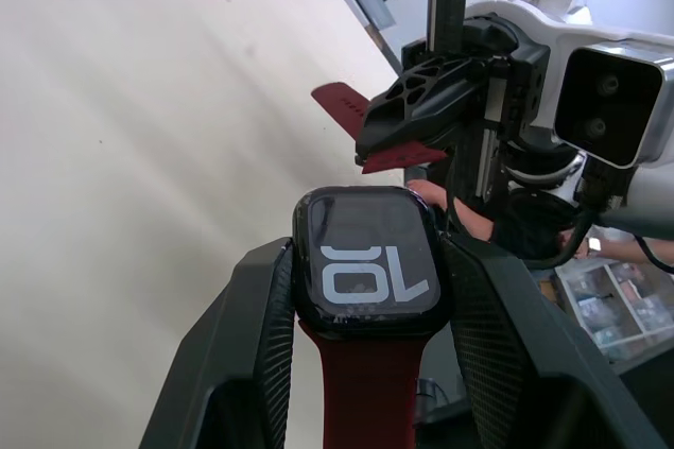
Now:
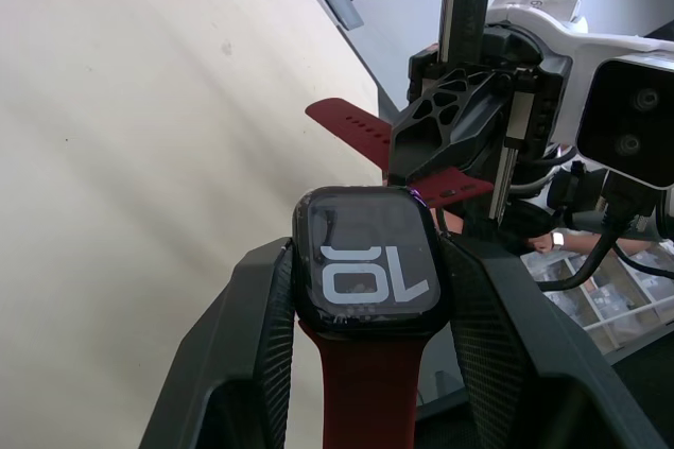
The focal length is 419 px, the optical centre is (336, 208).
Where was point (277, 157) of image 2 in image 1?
[297, 145]
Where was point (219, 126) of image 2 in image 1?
[243, 114]
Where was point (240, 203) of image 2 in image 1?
[259, 183]
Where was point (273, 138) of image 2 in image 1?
[294, 127]
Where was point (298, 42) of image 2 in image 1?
[324, 39]
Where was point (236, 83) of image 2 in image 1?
[261, 75]
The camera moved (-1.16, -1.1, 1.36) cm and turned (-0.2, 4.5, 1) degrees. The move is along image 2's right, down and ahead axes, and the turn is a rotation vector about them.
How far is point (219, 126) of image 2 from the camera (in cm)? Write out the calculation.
Match in image 1: (243, 114)
Lens distortion: small
Corrected for the turn = (243, 114) rotated by (0.2, -4.5, -1) degrees = (206, 112)
Parallax in y = 112 − 126 = -14 px
Pixels from centre = 112 − 208 = -96 px
Depth = (focal length × move down − pixels from centre × move ahead) ÷ parallax = (419 × (-1.1) − (-96) × 1.36) ÷ (-14) = (-460.9 − (-130.56)) ÷ (-14) = -330.34 ÷ (-14) = 23.6 cm
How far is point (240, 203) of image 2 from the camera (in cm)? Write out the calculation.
Match in image 1: (259, 183)
Lens distortion: small
Corrected for the turn = (259, 183) rotated by (0.2, -4.5, -1) degrees = (224, 183)
Parallax in y = 183 − 203 = -20 px
Pixels from centre = 183 − 208 = -25 px
Depth = (focal length × move down − pixels from centre × move ahead) ÷ parallax = (419 × (-1.1) − (-25) × 1.36) ÷ (-20) = (-460.9 − (-34)) ÷ (-20) = -426.9 ÷ (-20) = 21.3 cm
